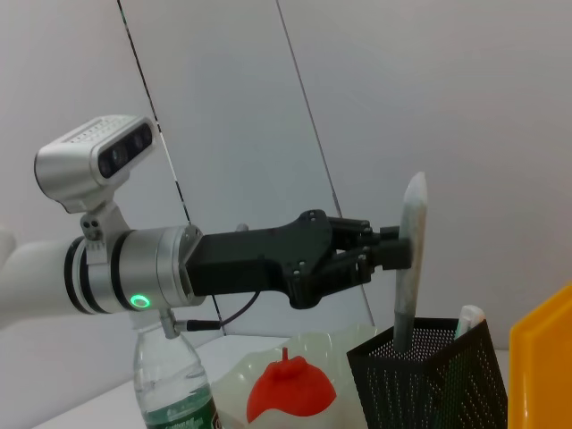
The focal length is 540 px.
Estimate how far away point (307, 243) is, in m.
0.354
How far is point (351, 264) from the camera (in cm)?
33.9
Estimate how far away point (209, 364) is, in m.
0.870
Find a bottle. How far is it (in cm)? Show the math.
Pixel: (173, 395)
Opposite edges: (134, 383), (200, 363)
Size in the image = √((200 - 134)² + (383 - 363)²) = 69 px
Actual size ≈ 5.6 cm
Depth = focal length · actual size / size in the image = 540 · 5.6 / 69 = 43.8 cm
